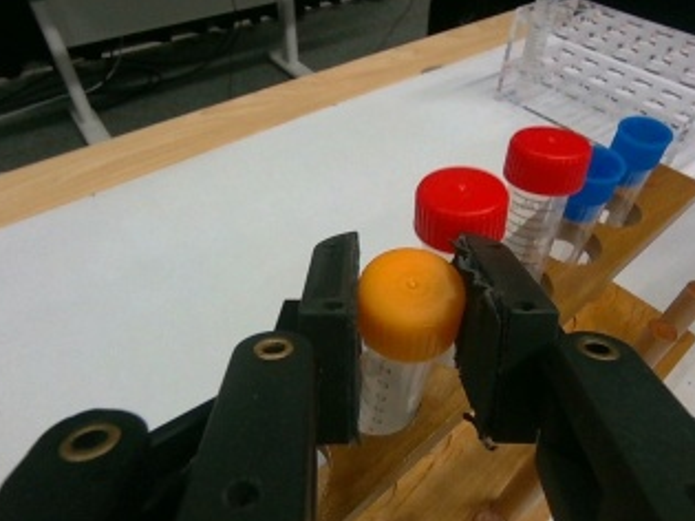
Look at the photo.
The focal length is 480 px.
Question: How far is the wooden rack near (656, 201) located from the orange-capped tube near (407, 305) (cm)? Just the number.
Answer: 14.7

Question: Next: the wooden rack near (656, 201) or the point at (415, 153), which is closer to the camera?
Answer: wooden rack near (656, 201)

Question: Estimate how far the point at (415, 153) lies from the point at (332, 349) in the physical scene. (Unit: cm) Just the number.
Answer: 30.0

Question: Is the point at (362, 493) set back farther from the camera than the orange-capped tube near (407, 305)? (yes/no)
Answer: Yes.

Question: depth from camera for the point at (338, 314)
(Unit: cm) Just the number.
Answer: 7.4

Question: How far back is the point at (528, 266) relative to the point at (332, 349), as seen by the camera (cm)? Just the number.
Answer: 6.3

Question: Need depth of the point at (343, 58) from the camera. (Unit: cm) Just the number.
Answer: 194.0

